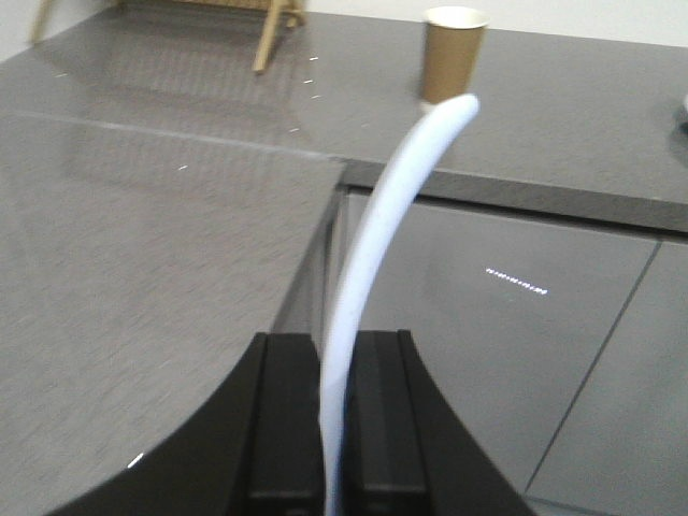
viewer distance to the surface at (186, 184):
633 millimeters
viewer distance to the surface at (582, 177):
668 millimeters
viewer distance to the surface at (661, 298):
730 millimeters
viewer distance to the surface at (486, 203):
698 millimeters
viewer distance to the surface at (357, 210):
735 millimeters
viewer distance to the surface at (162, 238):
552 millimeters
